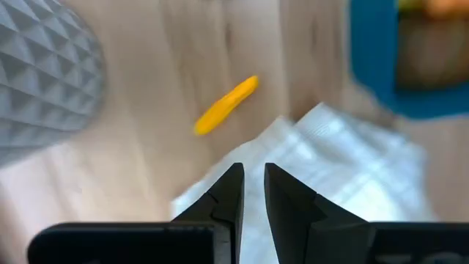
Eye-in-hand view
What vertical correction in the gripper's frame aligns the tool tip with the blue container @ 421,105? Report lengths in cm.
The gripper's vertical error to the blue container @ 421,105, expressed in its own frame, is 2.4 cm up.

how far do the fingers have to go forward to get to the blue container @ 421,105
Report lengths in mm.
The approach depth from the fingertips to the blue container @ 421,105 is about 39 mm.

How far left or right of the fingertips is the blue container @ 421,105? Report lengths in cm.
Centering the tool tip on the blue container @ 421,105 calls for a sideways translation of 9.8 cm right.

